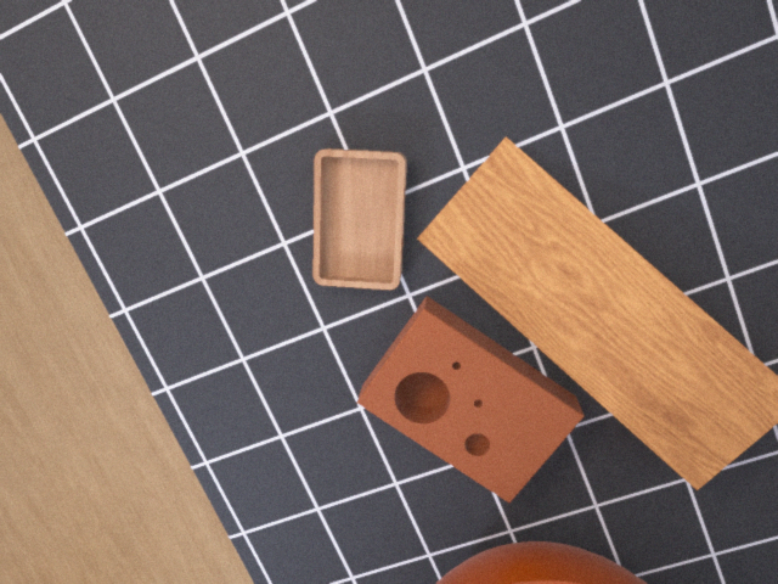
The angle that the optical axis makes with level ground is 74°.
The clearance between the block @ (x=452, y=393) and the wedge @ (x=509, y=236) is 1 centimeter.
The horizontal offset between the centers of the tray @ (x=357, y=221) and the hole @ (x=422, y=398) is 10 centimeters.
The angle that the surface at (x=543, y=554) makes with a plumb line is 17°.
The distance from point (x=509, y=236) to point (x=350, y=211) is 8 centimeters.
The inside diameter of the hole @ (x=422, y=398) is 3 centimeters.
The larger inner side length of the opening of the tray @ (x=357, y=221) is 6 centimeters.
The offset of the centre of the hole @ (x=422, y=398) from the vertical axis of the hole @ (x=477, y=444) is 4 centimeters.
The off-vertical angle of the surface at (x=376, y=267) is 90°.
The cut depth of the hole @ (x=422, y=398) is 2 centimeters.
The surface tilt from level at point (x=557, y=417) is 0°.
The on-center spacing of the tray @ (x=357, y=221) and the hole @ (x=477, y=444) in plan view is 13 centimeters.
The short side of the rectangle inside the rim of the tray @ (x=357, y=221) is 4 centimeters.
